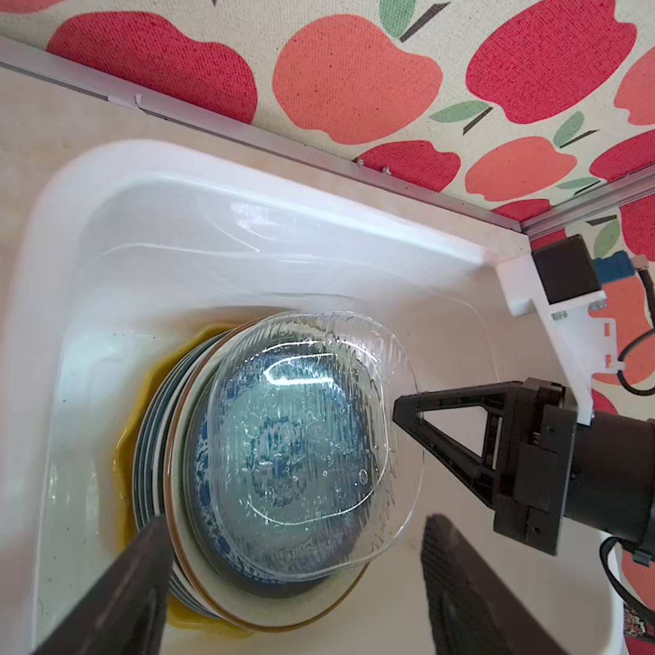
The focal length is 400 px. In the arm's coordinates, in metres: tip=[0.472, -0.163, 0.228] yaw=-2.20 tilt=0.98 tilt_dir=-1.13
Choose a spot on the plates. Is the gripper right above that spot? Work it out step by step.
Plates: pixel (154, 447)
Spot straight below the gripper: (121, 489)
Offset right in the picture: about 0.011 m
Offset up in the picture: about 0.020 m
Picture right, in the arm's axes = (cos(yaw), sin(yaw)) = (cos(-2.20), sin(-2.20)) = (-0.589, -0.808)
Picture up, in the arm's axes = (-sin(yaw), cos(yaw)) = (0.808, -0.589)
Move = offset right * picture right + offset up * picture up = 0.011 * (-0.589, -0.808) + 0.020 * (0.808, -0.589) = (0.010, -0.021) m
New position = tip + move = (0.472, -0.163) + (0.010, -0.021) = (0.482, -0.184) m
Length of the move = sqrt(0.010^2 + (-0.021)^2) = 0.023 m
Lined up (within 0.02 m)? 0.023 >= 0.02, so no
